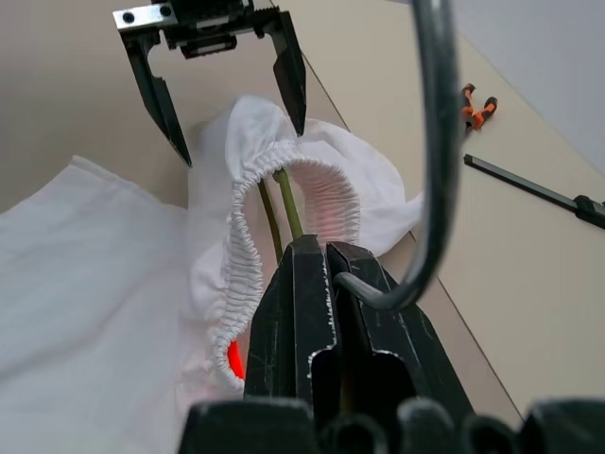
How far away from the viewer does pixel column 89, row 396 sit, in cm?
20 cm
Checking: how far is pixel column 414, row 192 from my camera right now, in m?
0.39 m
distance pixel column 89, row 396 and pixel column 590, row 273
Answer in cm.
47 cm
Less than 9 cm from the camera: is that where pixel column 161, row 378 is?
no
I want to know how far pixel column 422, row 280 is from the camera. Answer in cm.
6 cm
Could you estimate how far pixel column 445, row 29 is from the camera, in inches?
2 in
